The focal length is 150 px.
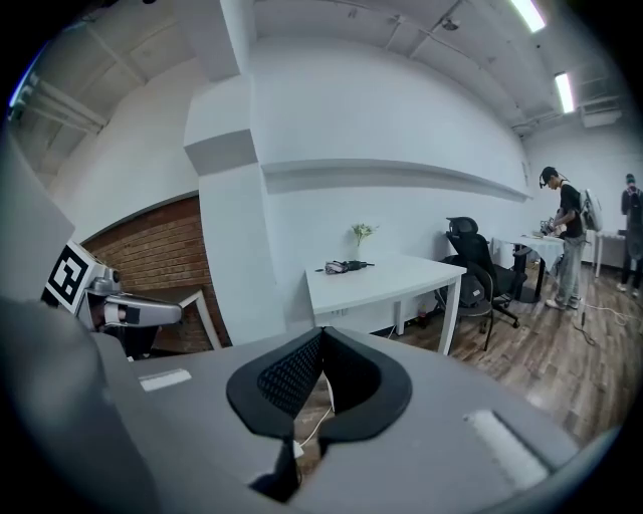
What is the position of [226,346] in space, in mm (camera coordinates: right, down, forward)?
(-842, 807, 1073)

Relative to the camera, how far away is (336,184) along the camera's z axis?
1.062m

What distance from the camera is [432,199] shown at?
122.1 centimetres

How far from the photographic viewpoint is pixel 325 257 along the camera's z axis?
1105 millimetres

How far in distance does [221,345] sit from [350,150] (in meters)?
1.848

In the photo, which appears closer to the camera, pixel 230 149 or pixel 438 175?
pixel 230 149

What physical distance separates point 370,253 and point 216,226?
1.084 m

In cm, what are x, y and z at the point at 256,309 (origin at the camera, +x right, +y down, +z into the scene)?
(-41.8, 34.8, 88.1)

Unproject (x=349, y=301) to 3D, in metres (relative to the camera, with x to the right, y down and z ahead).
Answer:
(0.093, 0.169, 0.526)

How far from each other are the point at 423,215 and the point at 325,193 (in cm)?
92.0

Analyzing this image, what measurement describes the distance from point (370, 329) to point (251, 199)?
1373 millimetres

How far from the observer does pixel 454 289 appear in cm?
66.5

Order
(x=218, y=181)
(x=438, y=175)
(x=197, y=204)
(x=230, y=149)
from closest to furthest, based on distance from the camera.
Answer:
(x=230, y=149) → (x=218, y=181) → (x=197, y=204) → (x=438, y=175)

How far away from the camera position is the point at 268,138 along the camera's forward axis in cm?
79.5

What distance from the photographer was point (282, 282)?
107.4 cm

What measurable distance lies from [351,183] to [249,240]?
0.826 metres

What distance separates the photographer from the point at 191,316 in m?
0.985

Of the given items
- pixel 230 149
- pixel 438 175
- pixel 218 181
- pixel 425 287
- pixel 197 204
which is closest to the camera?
pixel 425 287

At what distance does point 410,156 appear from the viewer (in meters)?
0.970

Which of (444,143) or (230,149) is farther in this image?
(444,143)

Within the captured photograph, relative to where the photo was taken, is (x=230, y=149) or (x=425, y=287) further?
(x=230, y=149)

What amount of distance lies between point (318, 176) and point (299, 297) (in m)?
0.911

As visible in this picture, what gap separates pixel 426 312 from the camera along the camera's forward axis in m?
1.324
